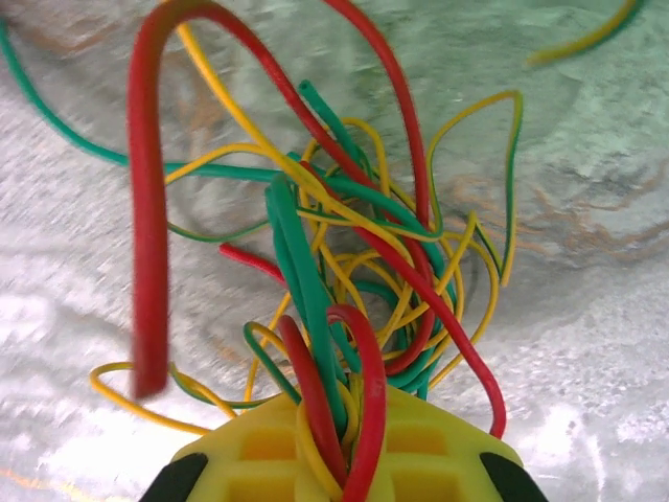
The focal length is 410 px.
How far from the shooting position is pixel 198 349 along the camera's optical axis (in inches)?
4.76

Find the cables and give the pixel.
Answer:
(345,263)

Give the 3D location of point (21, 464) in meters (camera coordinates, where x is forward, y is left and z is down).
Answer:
(0.121, 0.094, 0.064)

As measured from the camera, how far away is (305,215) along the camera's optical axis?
109 mm

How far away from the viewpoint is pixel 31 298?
11.7 centimetres

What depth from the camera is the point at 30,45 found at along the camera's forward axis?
109 mm

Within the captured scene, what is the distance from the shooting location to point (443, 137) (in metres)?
0.118

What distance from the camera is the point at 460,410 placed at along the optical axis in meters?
0.127

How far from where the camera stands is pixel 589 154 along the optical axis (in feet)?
0.398

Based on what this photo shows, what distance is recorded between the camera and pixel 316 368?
0.209 ft

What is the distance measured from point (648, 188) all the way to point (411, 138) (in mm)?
76

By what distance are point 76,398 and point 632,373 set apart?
0.173 m

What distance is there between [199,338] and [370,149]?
0.245 feet

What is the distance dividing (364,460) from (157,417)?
91mm

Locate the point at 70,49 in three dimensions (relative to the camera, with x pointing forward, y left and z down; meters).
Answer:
(0.110, 0.072, -0.055)
